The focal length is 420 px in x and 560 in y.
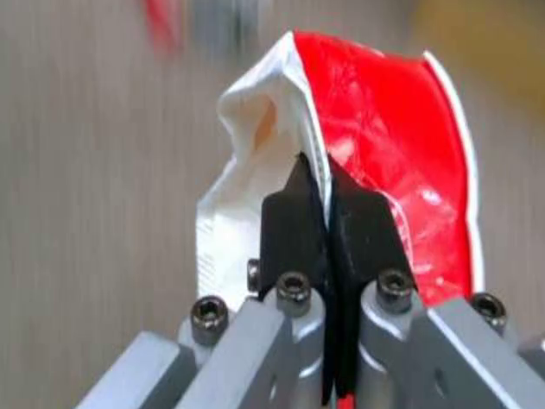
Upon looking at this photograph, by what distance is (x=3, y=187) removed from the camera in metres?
0.267

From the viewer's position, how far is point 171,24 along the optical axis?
366mm

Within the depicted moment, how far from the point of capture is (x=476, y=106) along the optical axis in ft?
1.606

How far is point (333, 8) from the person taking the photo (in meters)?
0.476

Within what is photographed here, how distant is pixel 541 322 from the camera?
13.46 inches

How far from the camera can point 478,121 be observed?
47.2 centimetres

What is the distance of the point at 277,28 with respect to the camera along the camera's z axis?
16.53 inches

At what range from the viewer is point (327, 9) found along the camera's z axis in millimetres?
471
